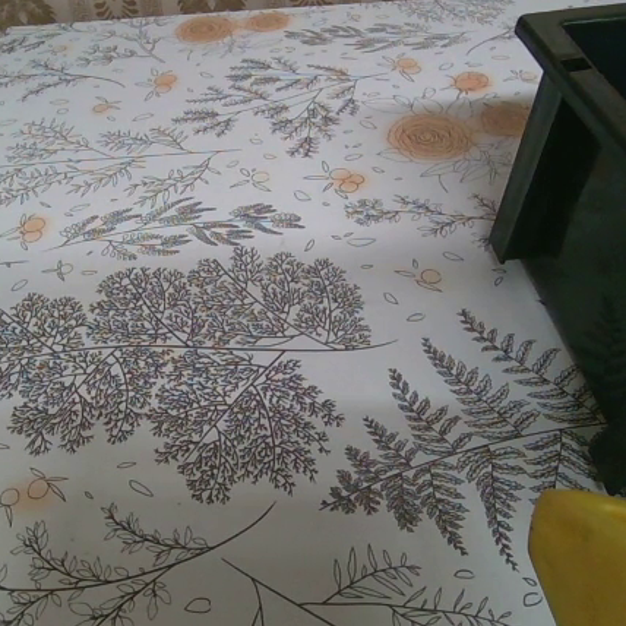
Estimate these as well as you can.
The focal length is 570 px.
For the gripper to line up with the black bin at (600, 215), what vertical move in the tool frame is needed? Roughly is fine.
1 inch up.

Left of the end effector or right of it, where's the black bin?
Right.

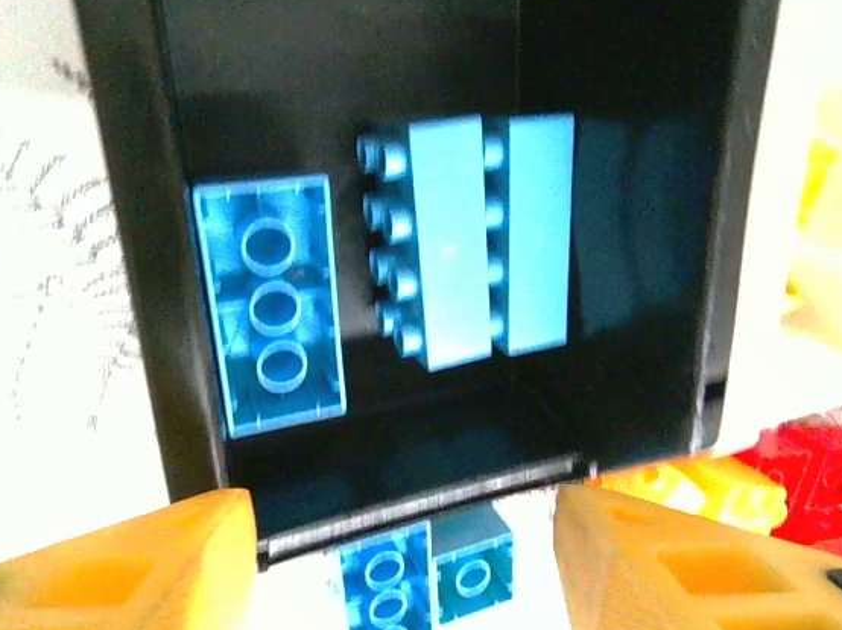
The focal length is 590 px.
For the gripper to line up with the blue lego at (262, 228), what vertical move in the tool frame is needed? Roughly is fine.
1 inch up.

Left of the end effector or right of it, where's the blue lego at (262, 228)?
Left.

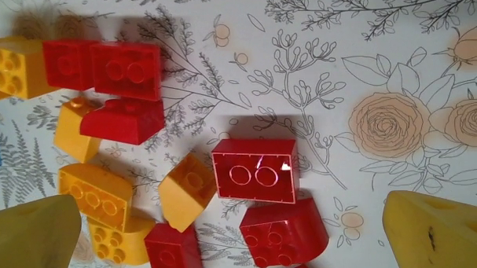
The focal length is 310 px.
Left of the end effector or right of it, where's the orange lego at (188, 189)?
Left.

